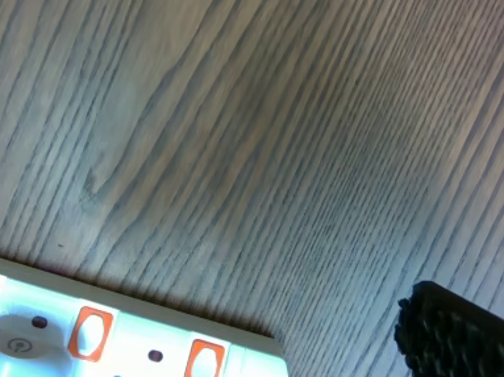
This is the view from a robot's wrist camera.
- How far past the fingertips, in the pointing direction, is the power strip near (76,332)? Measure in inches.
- Close to 2.6 in.
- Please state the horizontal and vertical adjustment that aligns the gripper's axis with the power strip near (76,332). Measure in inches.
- It's 2.2 in left and 3.4 in down in the gripper's frame.
